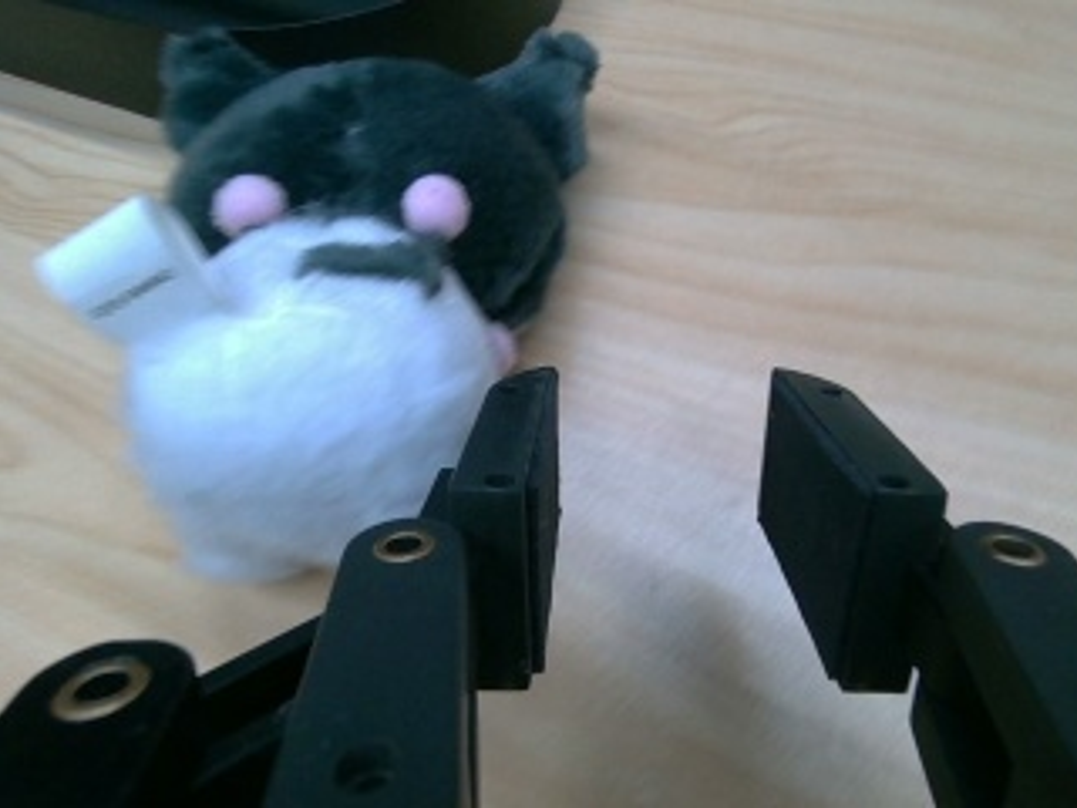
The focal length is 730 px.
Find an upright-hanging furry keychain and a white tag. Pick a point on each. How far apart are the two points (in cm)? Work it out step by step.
Upright-hanging furry keychain: at (311, 297), depth ≈ 9.5 cm
White tag: at (122, 274), depth ≈ 8.6 cm
Difference in the image plane ≈ 1.9 cm
Depth difference = 9.5 - 8.6 = 0.9 cm
Distance = √(difference in the image plane² + depth difference²) = √(1.9² + 0.9²) = 2.1 cm
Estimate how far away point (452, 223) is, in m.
0.116
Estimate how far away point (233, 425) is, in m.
0.089
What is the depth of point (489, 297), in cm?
13.1
